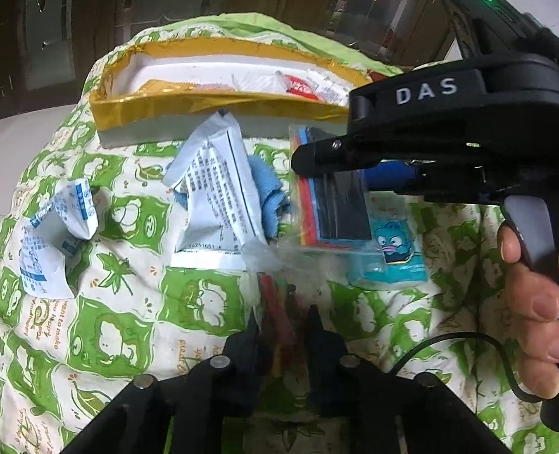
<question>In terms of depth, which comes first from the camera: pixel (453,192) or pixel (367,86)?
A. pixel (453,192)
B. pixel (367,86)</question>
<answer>B. pixel (367,86)</answer>
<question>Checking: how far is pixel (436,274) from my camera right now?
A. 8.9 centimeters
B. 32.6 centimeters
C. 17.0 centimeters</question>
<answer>C. 17.0 centimeters</answer>
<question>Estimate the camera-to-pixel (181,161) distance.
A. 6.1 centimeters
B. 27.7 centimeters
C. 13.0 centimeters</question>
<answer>C. 13.0 centimeters</answer>
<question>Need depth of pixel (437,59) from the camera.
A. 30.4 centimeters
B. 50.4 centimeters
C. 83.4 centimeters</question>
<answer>C. 83.4 centimeters</answer>
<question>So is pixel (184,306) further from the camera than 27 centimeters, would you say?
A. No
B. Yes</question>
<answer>A. No</answer>
